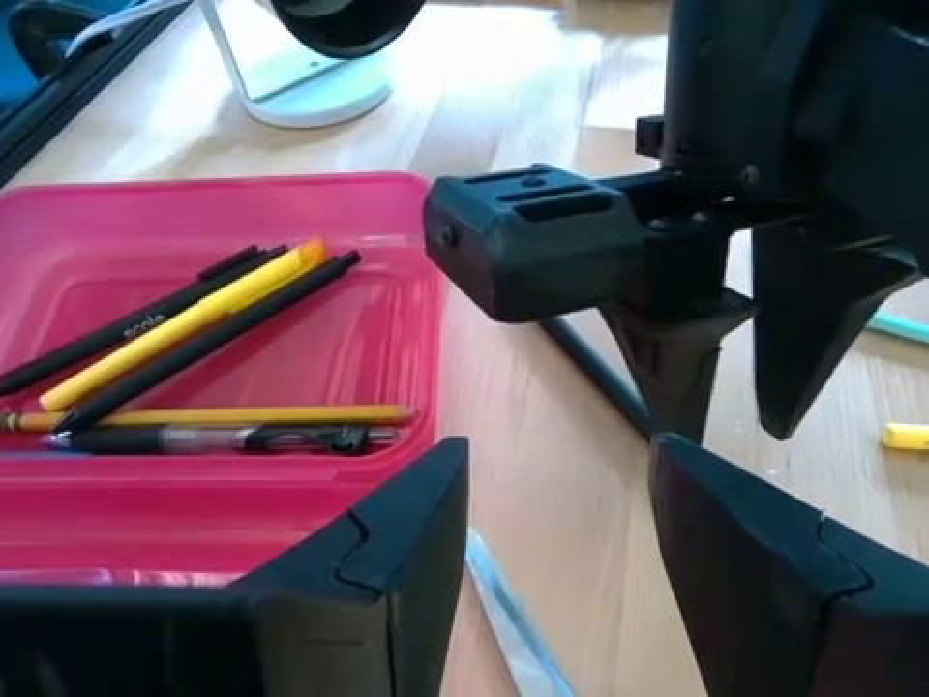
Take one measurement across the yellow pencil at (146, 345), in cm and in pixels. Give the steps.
Actual size ≈ 13.2 cm
Endpoints: (43, 405), (321, 247)
Size in the image = √((321 - 43)² + (405 - 247)²) = 320 px
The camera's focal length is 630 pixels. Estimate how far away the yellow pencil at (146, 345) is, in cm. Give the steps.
Distance from the camera = focal length × actual size / size in the image = 630 × 13.2 / 320 = 26.0 cm
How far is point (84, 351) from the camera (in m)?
0.276
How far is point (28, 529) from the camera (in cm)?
22.8
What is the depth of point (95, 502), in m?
0.226
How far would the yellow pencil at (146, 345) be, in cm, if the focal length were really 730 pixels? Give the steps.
Distance from the camera = focal length × actual size / size in the image = 730 × 13.2 / 320 = 30.1 cm
